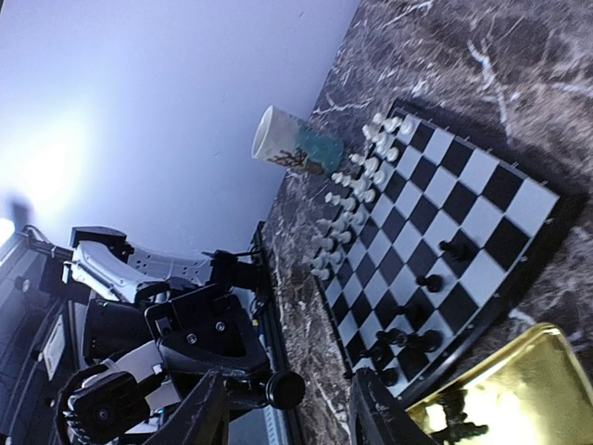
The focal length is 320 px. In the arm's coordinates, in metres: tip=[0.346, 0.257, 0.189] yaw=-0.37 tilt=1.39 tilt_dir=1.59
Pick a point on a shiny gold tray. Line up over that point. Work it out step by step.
Shiny gold tray: at (530, 391)
Where the gripper would land: (534, 372)
Gap right in the image: about -0.006 m
Gap up in the image: about -0.011 m
Image right, in the arm's axes = (cos(yaw), sin(yaw)) = (cos(-0.37), sin(-0.37)) = (0.932, -0.362)
Image up, in the arm's axes = (-sin(yaw), cos(yaw)) = (0.362, 0.932)
Move = gap right * image right + gap up * image up = -0.006 * (0.932, -0.362) + (-0.011) * (0.362, 0.932) = (-0.010, -0.008) m
Goal = tip + move = (0.346, 0.257) + (-0.010, -0.008) = (0.336, 0.249) m
Length of the move = sqrt((-0.010)^2 + (-0.008)^2) = 0.013 m
Lined up to begin with (within 0.02 m)? 0.013 < 0.02, so yes
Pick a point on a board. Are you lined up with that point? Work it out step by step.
Board: at (449, 189)
Where the gripper would land: (534, 372)
Gap right in the image: about -0.008 m
Gap up in the image: about 0.168 m
Image right, in the arm's axes = (cos(yaw), sin(yaw)) = (cos(-0.37), sin(-0.37)) = (0.932, -0.362)
Image up, in the arm's axes = (-sin(yaw), cos(yaw)) = (0.362, 0.932)
Move = gap right * image right + gap up * image up = -0.008 * (0.932, -0.362) + 0.168 * (0.362, 0.932) = (0.053, 0.159) m
Goal = tip + move = (0.346, 0.257) + (0.053, 0.159) = (0.399, 0.416) m
Length of the move = sqrt(0.053^2 + 0.159^2) = 0.168 m
Lined up (within 0.02 m)? 0.168 >= 0.02, so no
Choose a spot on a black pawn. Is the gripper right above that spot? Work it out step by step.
Black pawn: at (433, 282)
Where the gripper would land: (534, 372)
Gap right in the image: about -0.053 m
Gap up in the image: about 0.097 m
Image right, in the arm's axes = (cos(yaw), sin(yaw)) = (cos(-0.37), sin(-0.37)) = (0.932, -0.362)
Image up, in the arm's axes = (-sin(yaw), cos(yaw)) = (0.362, 0.932)
Move = gap right * image right + gap up * image up = -0.053 * (0.932, -0.362) + 0.097 * (0.362, 0.932) = (-0.014, 0.110) m
Goal = tip + move = (0.346, 0.257) + (-0.014, 0.110) = (0.332, 0.367) m
Length of the move = sqrt((-0.014)^2 + 0.110^2) = 0.111 m
Lined up (within 0.02 m)? 0.111 >= 0.02, so no
